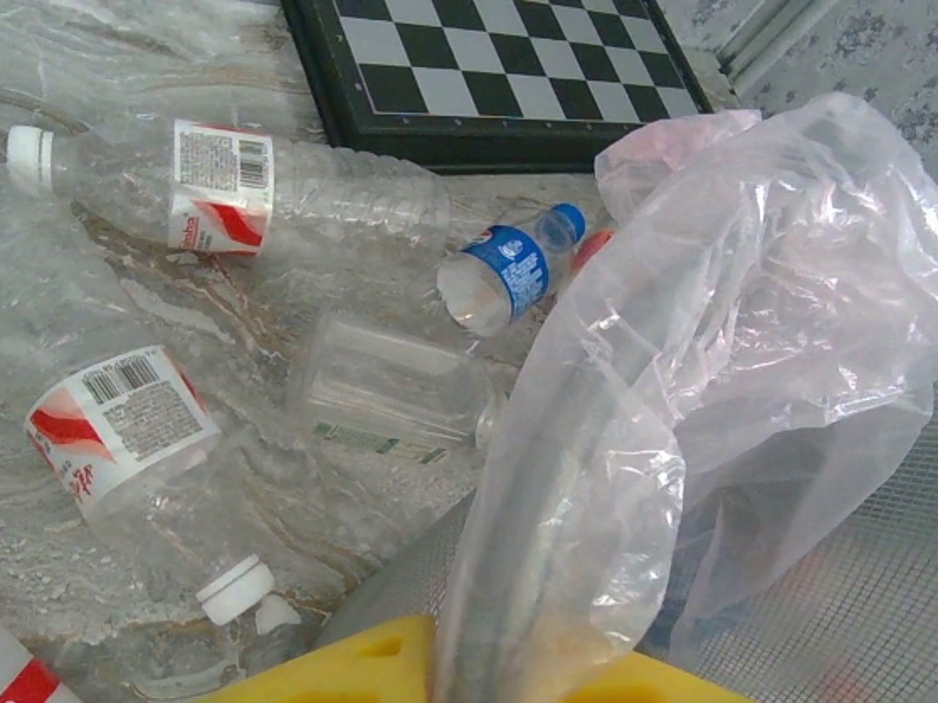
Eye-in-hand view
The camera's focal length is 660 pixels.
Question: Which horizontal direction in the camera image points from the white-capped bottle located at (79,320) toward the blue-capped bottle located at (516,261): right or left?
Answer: Right

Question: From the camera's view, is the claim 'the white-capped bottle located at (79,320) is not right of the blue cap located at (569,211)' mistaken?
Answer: No

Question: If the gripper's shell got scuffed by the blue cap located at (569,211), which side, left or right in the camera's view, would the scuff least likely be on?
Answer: Left

